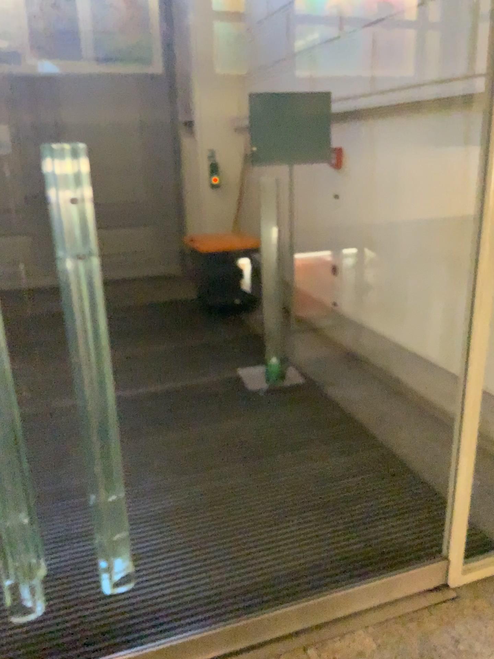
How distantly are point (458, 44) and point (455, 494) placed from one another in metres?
2.16

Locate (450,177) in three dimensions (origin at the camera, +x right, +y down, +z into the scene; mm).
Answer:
(1075, -760, 2922)

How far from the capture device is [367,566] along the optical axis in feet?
6.86

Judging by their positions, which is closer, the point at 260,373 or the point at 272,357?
the point at 260,373

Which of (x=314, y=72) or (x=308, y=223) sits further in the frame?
(x=308, y=223)

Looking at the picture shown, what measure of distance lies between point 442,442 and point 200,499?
134 cm

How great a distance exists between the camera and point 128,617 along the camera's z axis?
190cm

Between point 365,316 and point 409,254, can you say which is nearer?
point 409,254

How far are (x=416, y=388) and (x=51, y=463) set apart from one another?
7.07 feet

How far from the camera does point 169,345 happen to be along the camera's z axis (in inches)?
180

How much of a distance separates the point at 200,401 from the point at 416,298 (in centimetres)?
148

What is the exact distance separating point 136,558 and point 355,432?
1.45m

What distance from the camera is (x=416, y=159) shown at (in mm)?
3176

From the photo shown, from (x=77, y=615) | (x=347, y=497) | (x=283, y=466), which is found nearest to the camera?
(x=77, y=615)

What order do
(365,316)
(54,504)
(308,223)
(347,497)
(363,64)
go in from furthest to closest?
(308,223), (365,316), (363,64), (347,497), (54,504)

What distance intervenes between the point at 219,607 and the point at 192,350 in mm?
2644

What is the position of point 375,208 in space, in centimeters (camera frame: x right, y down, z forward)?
(86, -75, 366)

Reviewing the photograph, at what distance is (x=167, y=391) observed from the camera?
368 cm

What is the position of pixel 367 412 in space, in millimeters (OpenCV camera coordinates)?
(731, 536, 3326)

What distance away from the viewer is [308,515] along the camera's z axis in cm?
241

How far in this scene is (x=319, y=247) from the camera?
4.47 metres

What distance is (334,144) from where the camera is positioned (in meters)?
4.05

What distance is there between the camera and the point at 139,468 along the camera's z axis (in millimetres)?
2777
